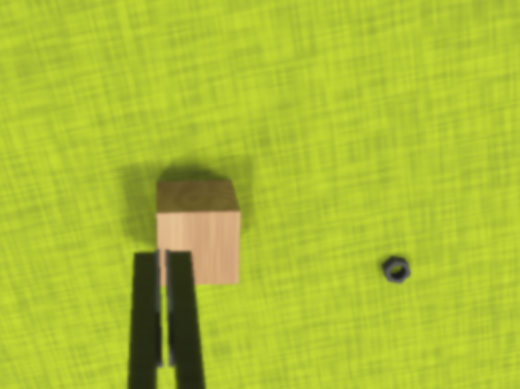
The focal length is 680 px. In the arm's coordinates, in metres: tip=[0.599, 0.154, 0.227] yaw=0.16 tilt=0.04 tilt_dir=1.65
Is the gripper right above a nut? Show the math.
Nut: pixel (400, 274)
Going straight down, the gripper lands at: (157, 90)
Gap right in the image ≈ 0.098 m
Gap up in the image ≈ -0.081 m
Image right, in the arm's axes = (cos(yaw), sin(yaw)) = (cos(0.16), sin(0.16)) = (0.987, 0.159)
Image up, in the arm's axes = (-sin(yaw), cos(yaw)) = (-0.159, 0.987)
Move = gap right × image right + gap up × image up = 0.098 × (0.987, 0.159) + (-0.081) × (-0.159, 0.987) = (0.110, -0.064) m
New position = tip + move = (0.599, 0.154) + (0.110, -0.064) = (0.709, 0.090) m
Distance to move = √(0.110² + (-0.064)²) = 0.127 m
Lined up (within 0.02 m)? 0.127 ≥ 0.02, so no
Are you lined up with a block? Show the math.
Block: pixel (200, 227)
Going straight down, the gripper lands at: (157, 90)
Gap right in the image ≈ 0.014 m
Gap up in the image ≈ -0.043 m
Image right, in the arm's axes = (cos(yaw), sin(yaw)) = (cos(0.16), sin(0.16)) = (0.987, 0.159)
Image up, in the arm's axes = (-sin(yaw), cos(yaw)) = (-0.159, 0.987)
Move = gap right × image right + gap up × image up = 0.014 × (0.987, 0.159) + (-0.043) × (-0.159, 0.987) = (0.021, -0.040) m
New position = tip + move = (0.599, 0.154) + (0.021, -0.040) = (0.620, 0.114) m
Distance to move = √(0.021² + (-0.040)²) = 0.045 m
Lined up (within 0.02 m)? 0.045 ≥ 0.02, so no
